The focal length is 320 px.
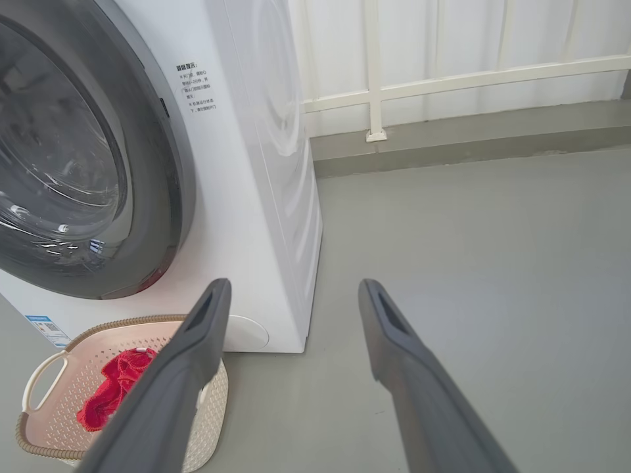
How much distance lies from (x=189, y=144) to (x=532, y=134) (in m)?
0.995

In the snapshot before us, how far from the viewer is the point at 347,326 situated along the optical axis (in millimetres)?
595

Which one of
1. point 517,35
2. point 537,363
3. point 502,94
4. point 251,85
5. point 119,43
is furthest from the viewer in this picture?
point 502,94

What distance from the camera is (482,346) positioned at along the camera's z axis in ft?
1.720

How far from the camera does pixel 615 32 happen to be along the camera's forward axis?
894 mm

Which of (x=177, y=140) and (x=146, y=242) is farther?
(x=146, y=242)

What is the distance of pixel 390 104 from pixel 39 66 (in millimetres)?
994

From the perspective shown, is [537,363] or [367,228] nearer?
[537,363]

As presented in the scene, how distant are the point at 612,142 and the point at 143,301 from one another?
4.118 feet

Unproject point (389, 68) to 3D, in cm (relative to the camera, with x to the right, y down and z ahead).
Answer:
(22.4, -51.1, 99.2)

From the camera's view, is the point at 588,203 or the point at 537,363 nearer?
the point at 537,363

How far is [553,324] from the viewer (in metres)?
0.536

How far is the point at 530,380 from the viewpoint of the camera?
0.469 m

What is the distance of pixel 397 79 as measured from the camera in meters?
1.008

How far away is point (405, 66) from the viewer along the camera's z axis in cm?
98.7

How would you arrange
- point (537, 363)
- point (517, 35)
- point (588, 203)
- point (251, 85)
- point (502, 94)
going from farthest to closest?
1. point (502, 94)
2. point (517, 35)
3. point (588, 203)
4. point (537, 363)
5. point (251, 85)

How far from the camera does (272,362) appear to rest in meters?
0.554

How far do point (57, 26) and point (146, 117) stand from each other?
105 millimetres

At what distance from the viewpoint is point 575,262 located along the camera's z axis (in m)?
0.636

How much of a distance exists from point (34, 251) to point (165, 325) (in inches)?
8.90

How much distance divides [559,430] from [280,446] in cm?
35.5

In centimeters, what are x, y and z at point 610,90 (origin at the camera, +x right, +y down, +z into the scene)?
(91.5, -45.4, 103.5)

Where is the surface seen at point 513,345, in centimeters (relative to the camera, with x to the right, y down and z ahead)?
(30.4, 16.8, 51.9)
